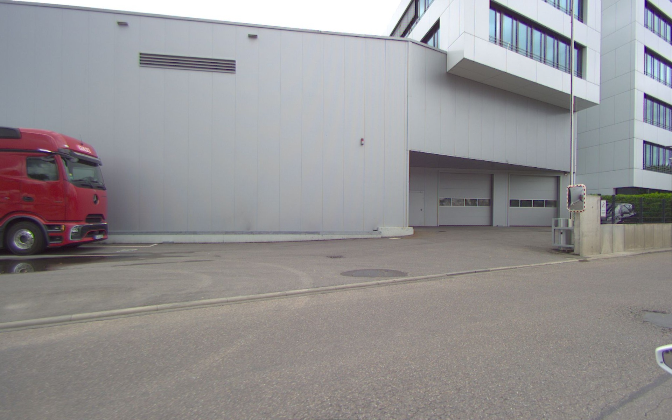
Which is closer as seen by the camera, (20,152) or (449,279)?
(449,279)

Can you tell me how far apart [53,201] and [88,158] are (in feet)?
7.12

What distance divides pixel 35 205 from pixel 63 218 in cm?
82

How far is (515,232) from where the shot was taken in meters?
16.4

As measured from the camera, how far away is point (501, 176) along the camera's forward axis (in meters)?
24.2

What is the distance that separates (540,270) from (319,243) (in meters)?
7.49

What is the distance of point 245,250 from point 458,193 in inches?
662

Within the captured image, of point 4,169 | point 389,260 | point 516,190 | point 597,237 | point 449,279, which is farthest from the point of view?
point 516,190

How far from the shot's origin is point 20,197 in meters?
10.7

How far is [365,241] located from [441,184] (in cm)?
1193

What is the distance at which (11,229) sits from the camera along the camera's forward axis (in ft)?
35.0

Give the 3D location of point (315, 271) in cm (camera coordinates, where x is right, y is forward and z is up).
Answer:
(-51, 759, -125)

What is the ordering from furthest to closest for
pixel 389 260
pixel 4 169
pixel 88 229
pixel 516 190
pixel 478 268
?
pixel 516 190
pixel 88 229
pixel 4 169
pixel 389 260
pixel 478 268

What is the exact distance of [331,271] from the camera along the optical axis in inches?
305

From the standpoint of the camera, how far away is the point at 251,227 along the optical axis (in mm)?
15689

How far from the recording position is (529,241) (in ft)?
45.5

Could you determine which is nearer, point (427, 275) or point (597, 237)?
point (427, 275)

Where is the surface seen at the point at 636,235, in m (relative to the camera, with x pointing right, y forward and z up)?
(12.81, 14.80, -0.92)

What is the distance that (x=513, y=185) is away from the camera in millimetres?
24597

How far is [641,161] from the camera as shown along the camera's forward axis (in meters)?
27.9

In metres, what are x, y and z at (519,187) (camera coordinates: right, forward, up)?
(12.98, 24.66, 1.70)

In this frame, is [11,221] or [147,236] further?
[147,236]

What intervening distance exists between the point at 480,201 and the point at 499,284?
20.6 m
